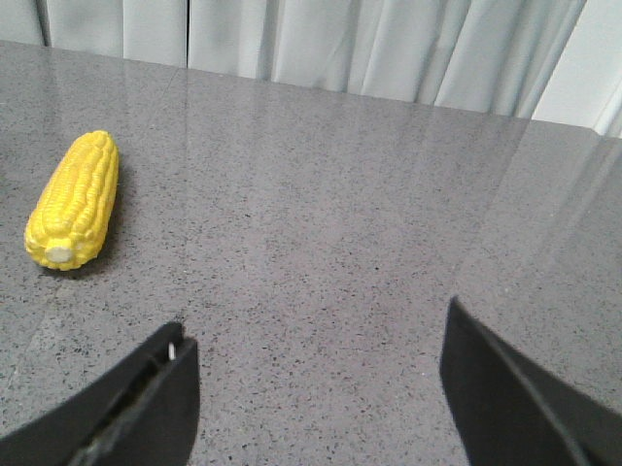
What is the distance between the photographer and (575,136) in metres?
0.756

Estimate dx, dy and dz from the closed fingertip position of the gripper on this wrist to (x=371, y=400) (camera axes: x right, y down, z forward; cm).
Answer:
(3.7, 8.0, 18.5)

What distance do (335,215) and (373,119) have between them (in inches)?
10.20

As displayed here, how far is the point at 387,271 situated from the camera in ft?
1.336

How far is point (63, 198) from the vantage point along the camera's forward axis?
337mm

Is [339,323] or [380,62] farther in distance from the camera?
[380,62]

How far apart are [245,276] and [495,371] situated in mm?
298

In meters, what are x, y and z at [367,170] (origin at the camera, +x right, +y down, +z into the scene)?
(0.069, -0.059, 0.549)

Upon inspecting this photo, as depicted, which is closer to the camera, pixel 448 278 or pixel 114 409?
pixel 114 409

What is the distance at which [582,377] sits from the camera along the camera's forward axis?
0.347 m

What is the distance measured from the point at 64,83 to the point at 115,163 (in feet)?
0.858

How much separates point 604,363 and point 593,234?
0.197 meters

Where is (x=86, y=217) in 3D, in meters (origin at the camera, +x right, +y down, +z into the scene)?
(-0.152, -0.003, 0.331)

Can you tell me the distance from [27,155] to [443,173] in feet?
1.456

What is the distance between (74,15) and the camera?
667 mm

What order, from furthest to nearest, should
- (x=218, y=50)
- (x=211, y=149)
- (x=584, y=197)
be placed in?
1. (x=218, y=50)
2. (x=584, y=197)
3. (x=211, y=149)

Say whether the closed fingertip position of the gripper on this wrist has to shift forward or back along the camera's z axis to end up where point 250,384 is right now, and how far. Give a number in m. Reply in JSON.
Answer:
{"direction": "forward", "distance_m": 0.179}

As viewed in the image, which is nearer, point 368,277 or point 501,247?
point 368,277

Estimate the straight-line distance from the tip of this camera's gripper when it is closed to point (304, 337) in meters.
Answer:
0.222

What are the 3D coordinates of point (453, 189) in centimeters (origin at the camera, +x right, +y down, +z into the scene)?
(16.5, -3.6, 54.5)

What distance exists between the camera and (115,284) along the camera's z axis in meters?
0.344

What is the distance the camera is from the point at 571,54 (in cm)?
73.1

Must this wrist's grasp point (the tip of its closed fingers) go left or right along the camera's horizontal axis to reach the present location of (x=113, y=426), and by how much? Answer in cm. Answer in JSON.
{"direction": "left", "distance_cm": 3.3}

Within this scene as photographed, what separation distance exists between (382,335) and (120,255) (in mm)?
207

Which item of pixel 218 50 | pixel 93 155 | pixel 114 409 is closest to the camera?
pixel 114 409

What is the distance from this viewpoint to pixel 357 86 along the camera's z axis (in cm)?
74.2

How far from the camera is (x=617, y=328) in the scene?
0.396m
